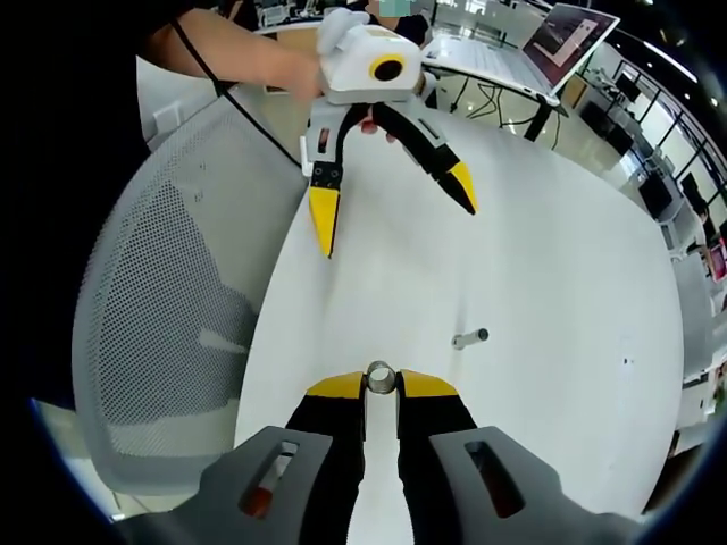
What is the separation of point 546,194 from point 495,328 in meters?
0.295

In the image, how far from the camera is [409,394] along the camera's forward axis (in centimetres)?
8.4

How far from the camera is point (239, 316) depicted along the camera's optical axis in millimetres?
243

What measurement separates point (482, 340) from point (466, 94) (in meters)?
2.315

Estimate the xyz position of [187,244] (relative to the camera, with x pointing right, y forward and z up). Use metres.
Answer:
(-0.179, 0.182, 0.023)

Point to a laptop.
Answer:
(534, 47)

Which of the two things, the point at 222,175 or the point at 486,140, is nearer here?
the point at 222,175

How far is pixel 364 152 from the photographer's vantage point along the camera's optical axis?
0.349 metres

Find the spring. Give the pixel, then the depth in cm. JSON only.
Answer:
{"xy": [382, 377], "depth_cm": 11.8}

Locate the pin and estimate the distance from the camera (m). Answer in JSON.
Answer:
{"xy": [470, 338], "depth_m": 0.198}

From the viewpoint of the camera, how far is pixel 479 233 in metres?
0.298

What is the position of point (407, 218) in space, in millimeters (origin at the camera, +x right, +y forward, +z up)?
(43, 300, 64)

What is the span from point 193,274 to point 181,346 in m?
0.076

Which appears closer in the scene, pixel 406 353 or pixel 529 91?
pixel 406 353

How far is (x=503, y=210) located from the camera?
0.319m

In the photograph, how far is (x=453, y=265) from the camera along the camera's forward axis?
0.905 ft

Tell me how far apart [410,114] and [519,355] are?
28.4cm

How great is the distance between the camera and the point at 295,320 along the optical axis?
23.9 centimetres

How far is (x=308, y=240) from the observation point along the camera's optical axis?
0.915 feet

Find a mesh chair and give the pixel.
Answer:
(172, 318)

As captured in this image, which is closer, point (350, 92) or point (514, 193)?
point (350, 92)
